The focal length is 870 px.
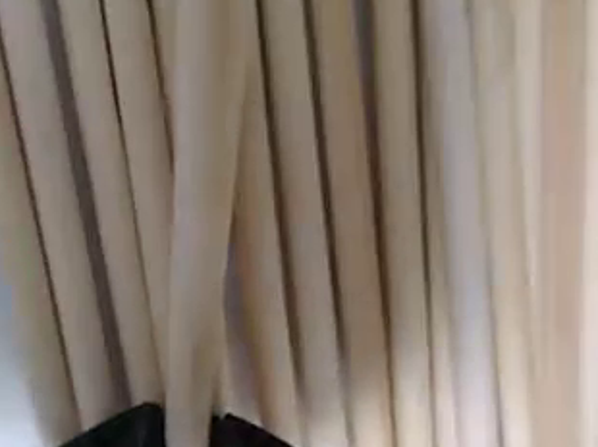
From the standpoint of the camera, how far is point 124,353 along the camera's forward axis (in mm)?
138

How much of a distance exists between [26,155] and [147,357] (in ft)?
0.122

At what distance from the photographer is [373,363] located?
0.150m

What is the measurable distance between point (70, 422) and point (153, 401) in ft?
0.049

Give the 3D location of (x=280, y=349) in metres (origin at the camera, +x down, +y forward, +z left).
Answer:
(0.021, 0.145, 0.003)

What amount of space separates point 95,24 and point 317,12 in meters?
0.032

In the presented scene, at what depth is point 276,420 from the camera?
148mm

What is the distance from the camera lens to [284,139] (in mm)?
134

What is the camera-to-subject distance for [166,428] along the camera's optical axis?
13.4 cm

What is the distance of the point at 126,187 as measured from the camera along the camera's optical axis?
0.133 metres

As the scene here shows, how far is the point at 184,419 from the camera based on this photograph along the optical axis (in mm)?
134

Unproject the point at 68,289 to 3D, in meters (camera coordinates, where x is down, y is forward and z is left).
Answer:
(0.010, 0.132, 0.036)

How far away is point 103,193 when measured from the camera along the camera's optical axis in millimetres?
132

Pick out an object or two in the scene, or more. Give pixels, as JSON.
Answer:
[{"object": "single chopstick", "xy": [217, 112]}]
